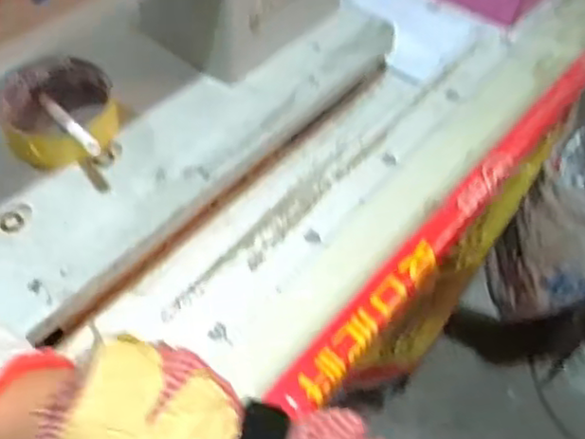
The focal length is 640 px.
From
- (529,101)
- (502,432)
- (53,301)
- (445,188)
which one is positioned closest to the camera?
(53,301)

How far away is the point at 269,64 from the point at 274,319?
0.637 feet

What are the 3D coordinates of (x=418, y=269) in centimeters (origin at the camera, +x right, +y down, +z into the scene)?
(8.5, 3.3, 46.4)

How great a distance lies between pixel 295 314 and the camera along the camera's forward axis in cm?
43.7

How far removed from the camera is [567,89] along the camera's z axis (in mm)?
610

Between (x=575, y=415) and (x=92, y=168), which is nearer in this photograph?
(x=92, y=168)

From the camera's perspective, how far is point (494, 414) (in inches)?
48.41

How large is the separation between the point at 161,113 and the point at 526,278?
0.640 meters

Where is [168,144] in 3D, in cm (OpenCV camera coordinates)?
(-8.7, -5.2, 44.3)

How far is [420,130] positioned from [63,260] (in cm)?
31.7

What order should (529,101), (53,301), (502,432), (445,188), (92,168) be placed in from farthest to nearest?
(502,432), (529,101), (445,188), (92,168), (53,301)

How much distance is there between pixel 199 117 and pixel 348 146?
13.2 cm

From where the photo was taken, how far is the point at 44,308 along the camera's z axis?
1.195ft

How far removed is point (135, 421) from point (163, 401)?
0.014m

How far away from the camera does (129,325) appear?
0.421m

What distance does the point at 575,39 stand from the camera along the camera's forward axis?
64.6 centimetres

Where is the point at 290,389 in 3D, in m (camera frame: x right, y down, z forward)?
(-0.003, 0.102, 0.407)

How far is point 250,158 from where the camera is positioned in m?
0.448

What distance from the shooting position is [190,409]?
266 mm

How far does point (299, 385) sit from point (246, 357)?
3.8 cm

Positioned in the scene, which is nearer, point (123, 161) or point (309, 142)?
point (123, 161)

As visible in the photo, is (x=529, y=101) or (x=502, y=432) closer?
(x=529, y=101)

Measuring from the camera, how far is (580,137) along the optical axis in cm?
98.4
